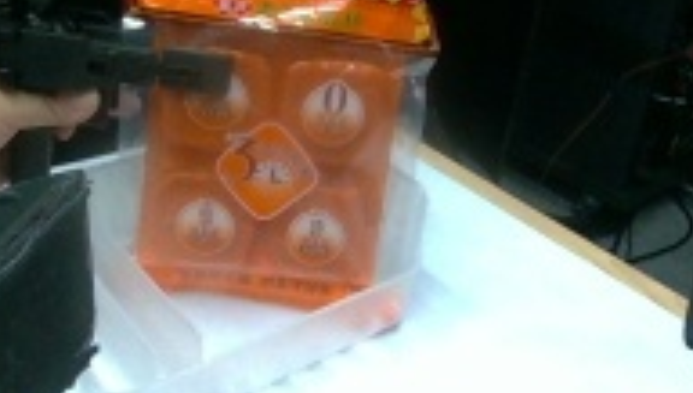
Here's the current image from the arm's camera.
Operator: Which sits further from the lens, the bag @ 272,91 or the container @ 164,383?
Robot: It's the bag.
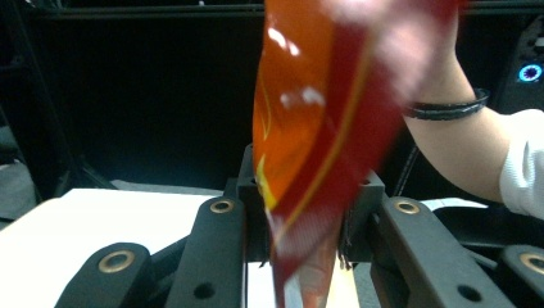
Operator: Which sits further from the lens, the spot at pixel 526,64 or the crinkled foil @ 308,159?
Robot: It's the spot at pixel 526,64.
